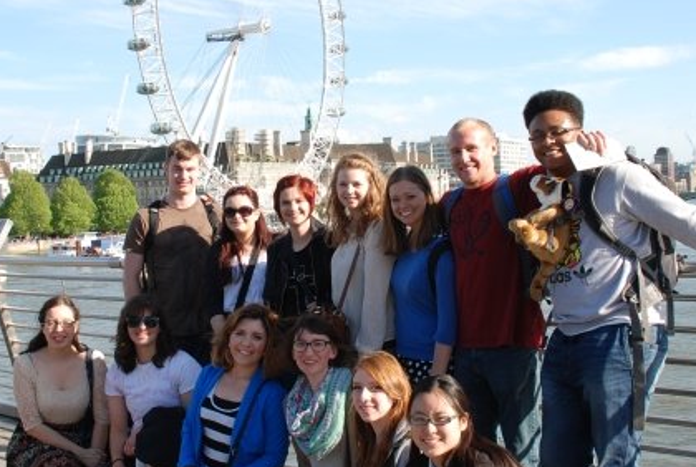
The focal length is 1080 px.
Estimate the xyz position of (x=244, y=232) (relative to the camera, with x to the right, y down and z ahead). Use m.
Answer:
(-0.43, 0.00, 4.42)

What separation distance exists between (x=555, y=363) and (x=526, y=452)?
1.29 feet

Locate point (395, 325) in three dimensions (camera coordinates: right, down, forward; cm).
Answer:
(17, 32, 381)

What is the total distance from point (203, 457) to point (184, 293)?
839 mm

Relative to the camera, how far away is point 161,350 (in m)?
4.48

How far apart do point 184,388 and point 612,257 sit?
196 cm

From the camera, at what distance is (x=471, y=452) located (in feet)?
10.1

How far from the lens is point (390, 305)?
12.5ft

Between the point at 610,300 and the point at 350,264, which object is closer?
the point at 610,300

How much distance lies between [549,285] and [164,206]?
204 cm

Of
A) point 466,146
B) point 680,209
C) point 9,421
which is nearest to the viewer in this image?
point 680,209

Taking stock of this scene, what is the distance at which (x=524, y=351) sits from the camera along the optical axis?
3512 mm

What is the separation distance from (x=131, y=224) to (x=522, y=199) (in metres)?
1.99

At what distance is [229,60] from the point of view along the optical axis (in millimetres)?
44818

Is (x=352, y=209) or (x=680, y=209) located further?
(x=352, y=209)

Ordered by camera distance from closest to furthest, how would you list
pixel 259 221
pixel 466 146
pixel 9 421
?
pixel 466 146 → pixel 259 221 → pixel 9 421

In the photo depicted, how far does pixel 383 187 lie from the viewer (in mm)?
3902

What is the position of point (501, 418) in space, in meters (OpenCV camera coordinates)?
(0.51, 0.61, 3.60)

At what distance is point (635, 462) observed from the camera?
328cm

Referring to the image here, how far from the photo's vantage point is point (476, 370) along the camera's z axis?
356cm

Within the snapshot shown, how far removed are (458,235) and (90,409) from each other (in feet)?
6.42

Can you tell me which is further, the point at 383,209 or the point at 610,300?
the point at 383,209

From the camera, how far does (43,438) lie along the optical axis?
177 inches
